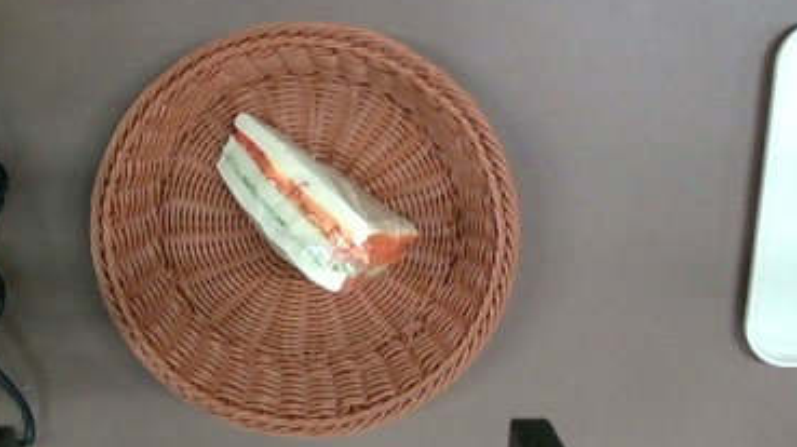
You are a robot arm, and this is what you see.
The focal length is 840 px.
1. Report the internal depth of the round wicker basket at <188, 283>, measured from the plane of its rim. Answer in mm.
44
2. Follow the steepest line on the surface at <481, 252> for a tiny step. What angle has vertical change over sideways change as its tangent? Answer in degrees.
56
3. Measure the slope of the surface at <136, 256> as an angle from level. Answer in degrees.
57
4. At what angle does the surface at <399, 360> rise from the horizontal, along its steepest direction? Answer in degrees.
48
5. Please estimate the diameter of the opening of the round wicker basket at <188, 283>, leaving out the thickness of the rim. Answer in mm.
274
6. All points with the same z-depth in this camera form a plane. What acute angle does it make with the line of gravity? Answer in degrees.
75
